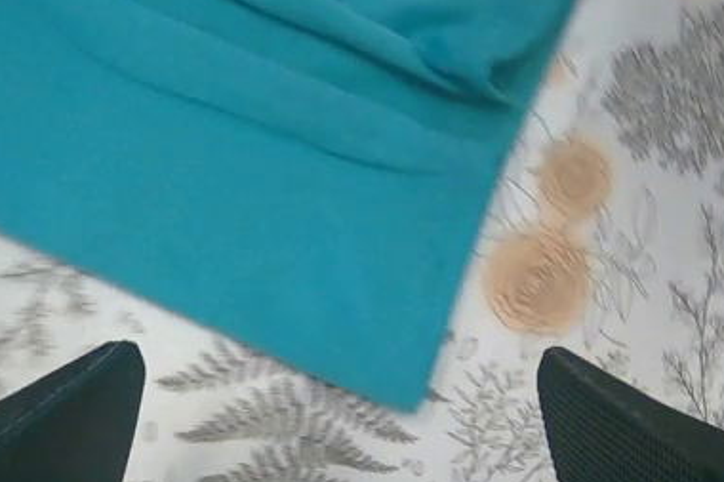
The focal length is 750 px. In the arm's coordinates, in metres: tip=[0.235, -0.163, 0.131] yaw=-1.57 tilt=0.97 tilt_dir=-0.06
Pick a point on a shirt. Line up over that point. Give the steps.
Shirt: pixel (166, 54)
Spot straight below the gripper: (308, 350)
Error right in the image ≈ -0.052 m
Error up in the image ≈ 0.104 m
Image right, in the arm's axes = (cos(yaw), sin(yaw)) = (cos(-1.57), sin(-1.57)) = (0.001, -1.000)
Image up, in the arm's axes = (-sin(yaw), cos(yaw)) = (1.000, 0.001)
Move = error right × image right + error up × image up = -0.052 × (0.001, -1.000) + 0.104 × (1.000, 0.001) = (0.104, 0.052) m
New position = tip + move = (0.235, -0.163) + (0.104, 0.052) = (0.339, -0.111) m
Length of the move = √(0.104² + 0.052²) = 0.116 m
Lined up before the move (within 0.02 m)? 0.116 ≥ 0.02, so no
